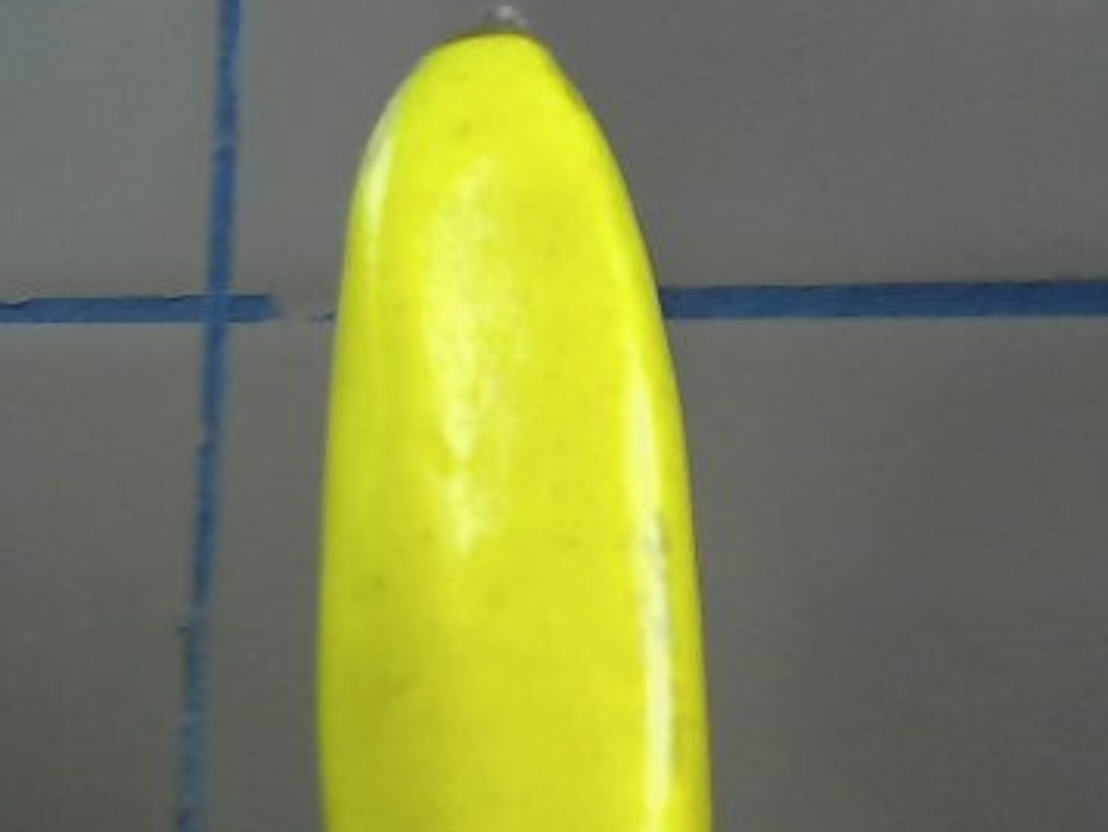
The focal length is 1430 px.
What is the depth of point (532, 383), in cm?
13.6
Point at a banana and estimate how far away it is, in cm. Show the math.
Pixel: (516, 771)
Edges: (324, 538), (690, 538)
Apparent size = 690 - 324 = 366 px
Actual size ≈ 3.5 cm
Depth = focal length * actual size / apparent size = 1430 * 3.5 / 366 = 13.7 cm
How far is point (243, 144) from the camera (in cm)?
51.4
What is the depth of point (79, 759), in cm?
51.1
